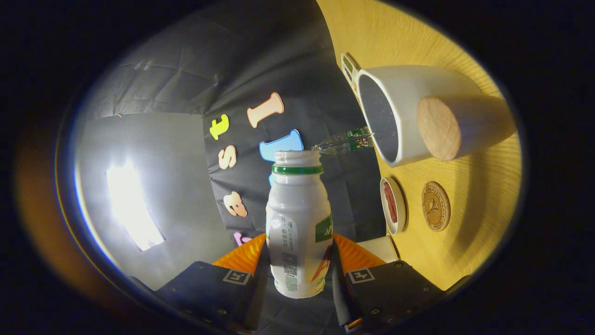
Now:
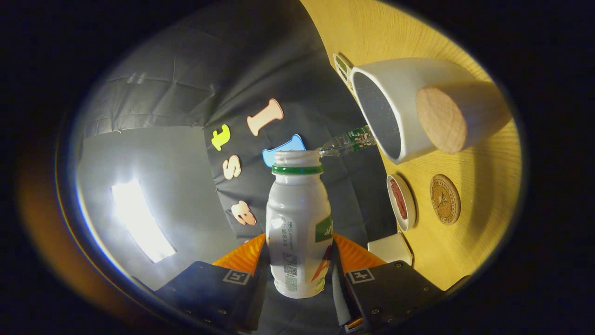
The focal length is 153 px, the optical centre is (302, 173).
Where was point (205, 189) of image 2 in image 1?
[199, 178]
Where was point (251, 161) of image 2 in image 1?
[247, 153]
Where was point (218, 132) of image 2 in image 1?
[217, 121]
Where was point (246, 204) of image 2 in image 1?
[238, 195]
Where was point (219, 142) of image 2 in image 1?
[217, 131]
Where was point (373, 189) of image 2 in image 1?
[366, 190]
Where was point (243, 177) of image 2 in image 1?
[238, 168]
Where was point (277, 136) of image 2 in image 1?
[275, 130]
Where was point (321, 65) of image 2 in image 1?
[328, 63]
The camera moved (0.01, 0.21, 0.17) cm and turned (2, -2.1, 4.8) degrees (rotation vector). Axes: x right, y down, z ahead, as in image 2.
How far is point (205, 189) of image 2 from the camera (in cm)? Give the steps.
Same point in image 1: (199, 178)
Lens distortion: too large to triangulate
Estimated depth ≈ 142.1 cm
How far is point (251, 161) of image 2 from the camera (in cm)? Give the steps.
Same point in image 1: (247, 153)
Lens distortion: small
With the camera's turn undone = (247, 153) rotated by (-2, 2.1, -4.8) degrees = (252, 163)
Shift in y = 163 - 161 = 2 px, too small to triangulate
Estimated depth ≈ 102.5 cm
